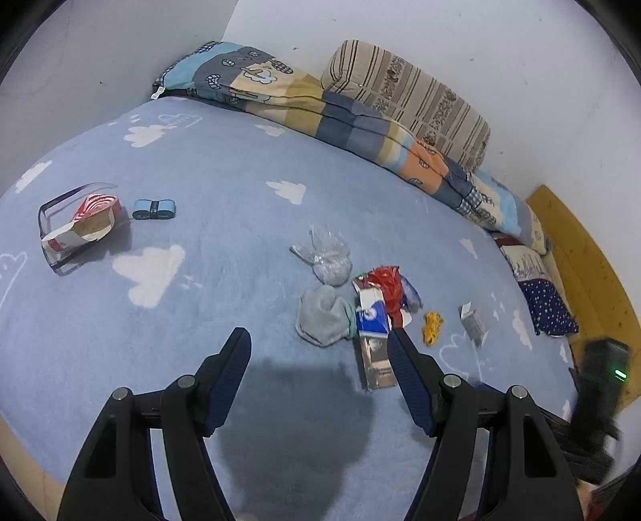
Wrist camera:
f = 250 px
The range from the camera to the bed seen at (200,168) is 388 millimeters.
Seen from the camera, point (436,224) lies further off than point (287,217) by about 268 millimeters.
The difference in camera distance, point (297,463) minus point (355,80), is -540 millimeters.
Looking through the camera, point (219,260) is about 287 millimeters away.
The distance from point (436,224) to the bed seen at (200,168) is 627 millimeters.
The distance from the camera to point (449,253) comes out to 573 millimeters.
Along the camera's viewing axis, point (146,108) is 477 millimeters out.
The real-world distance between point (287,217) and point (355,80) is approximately 714 millimeters.
